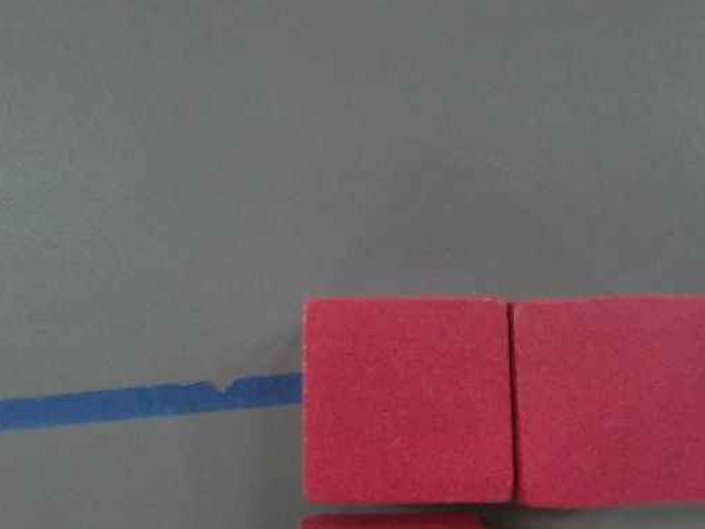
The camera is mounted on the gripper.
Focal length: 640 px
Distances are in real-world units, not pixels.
The spot at pixel x=657, y=135 and the spot at pixel x=297, y=243 are 12.8 cm apart.
The spot at pixel x=619, y=375 lies at roughly 16.0 cm from the camera.
Along the camera's viewing axis, the spot at pixel x=469, y=32 is 22.4 cm out.
The real-world distance between the spot at pixel x=469, y=32 and the spot at pixel x=228, y=473 is approximately 16.9 cm.
